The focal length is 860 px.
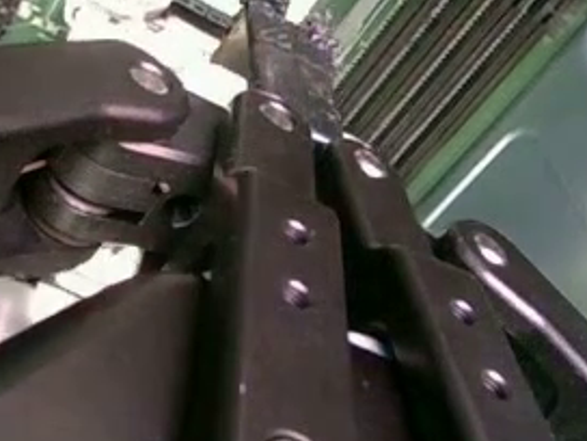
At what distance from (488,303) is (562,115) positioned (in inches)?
5.64

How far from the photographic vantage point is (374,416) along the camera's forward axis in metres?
0.09

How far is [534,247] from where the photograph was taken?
226 mm

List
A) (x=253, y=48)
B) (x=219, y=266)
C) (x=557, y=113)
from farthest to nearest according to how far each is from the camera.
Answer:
(x=557, y=113) > (x=253, y=48) > (x=219, y=266)

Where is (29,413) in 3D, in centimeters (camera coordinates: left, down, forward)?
(2.0, 1.5, 6.5)

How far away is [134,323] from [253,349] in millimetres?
13

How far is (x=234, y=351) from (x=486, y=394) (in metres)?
0.03

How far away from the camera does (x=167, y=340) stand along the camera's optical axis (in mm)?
80

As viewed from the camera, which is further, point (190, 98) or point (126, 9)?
point (126, 9)

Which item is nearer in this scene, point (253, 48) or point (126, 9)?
point (253, 48)

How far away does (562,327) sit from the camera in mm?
115

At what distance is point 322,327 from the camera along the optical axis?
8.2cm

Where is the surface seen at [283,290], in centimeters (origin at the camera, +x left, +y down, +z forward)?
(0.1, 0.7, 8.4)

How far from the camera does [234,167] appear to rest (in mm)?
104

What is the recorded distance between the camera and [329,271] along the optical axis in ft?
0.30

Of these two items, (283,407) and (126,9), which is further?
(126,9)

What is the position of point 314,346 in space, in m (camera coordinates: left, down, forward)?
(-0.002, 0.011, 0.079)

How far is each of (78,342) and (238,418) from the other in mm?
17

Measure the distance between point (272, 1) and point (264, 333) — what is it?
102 mm

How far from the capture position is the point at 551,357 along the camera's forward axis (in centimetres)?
11.2

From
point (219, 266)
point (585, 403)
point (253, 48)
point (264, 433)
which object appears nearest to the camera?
point (264, 433)

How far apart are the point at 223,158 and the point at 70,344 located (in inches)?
1.72

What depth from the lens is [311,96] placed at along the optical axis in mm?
143
